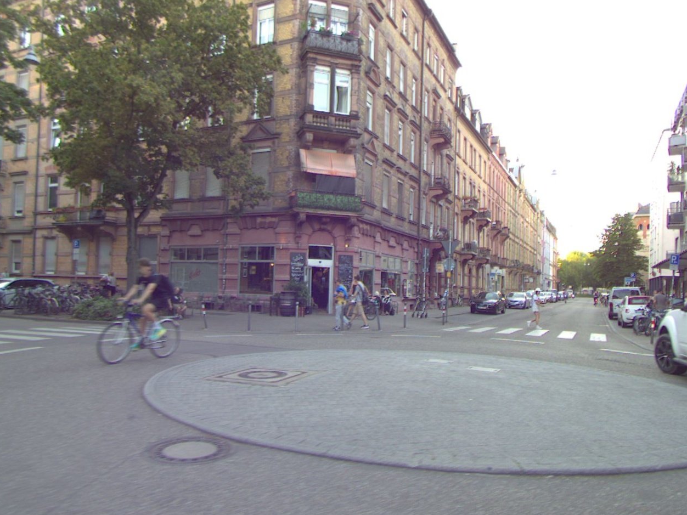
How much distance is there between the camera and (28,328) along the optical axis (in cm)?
1434

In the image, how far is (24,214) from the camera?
32545 mm

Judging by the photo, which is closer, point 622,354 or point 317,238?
point 622,354

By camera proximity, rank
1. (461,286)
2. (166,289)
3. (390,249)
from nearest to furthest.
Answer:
(166,289), (390,249), (461,286)

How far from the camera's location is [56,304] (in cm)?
2271

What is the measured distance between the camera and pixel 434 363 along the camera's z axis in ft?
27.9

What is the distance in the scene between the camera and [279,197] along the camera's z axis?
2465 centimetres

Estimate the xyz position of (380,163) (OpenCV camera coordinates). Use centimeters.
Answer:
(196, -482, 2928)

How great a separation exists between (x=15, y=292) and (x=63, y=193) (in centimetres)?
1098

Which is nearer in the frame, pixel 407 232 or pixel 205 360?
pixel 205 360

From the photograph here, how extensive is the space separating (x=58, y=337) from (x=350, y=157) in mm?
15768

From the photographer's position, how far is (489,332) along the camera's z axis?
16.9 metres

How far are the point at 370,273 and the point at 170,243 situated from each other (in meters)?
10.5

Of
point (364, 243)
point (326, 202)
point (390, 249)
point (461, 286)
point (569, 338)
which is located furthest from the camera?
point (461, 286)

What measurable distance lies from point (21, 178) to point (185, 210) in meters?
13.6

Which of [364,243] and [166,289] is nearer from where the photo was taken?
[166,289]

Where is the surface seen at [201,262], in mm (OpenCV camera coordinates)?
(-7075, 231, 26596)

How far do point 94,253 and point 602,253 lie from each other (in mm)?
69583

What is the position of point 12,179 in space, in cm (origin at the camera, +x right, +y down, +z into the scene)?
(-2092, -474, 3341)

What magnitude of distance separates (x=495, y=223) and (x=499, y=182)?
9.43 meters

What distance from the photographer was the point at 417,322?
21041 mm

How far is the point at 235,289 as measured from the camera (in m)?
25.4

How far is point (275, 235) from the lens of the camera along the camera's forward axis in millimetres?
24662
